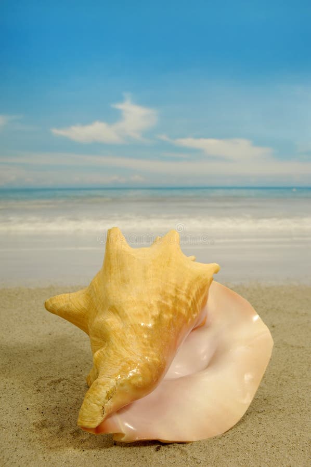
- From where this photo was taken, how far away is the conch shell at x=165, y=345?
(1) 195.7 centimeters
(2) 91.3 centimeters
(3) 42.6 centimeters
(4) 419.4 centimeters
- 3
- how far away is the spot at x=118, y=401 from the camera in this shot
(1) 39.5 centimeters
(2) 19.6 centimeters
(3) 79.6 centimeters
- 1
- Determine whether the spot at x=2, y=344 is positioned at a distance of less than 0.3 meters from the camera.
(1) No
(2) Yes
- 1
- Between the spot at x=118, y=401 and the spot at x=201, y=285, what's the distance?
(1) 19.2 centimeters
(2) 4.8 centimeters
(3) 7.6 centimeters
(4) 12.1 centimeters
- 4
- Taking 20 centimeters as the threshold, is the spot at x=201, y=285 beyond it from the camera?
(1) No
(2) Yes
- 2
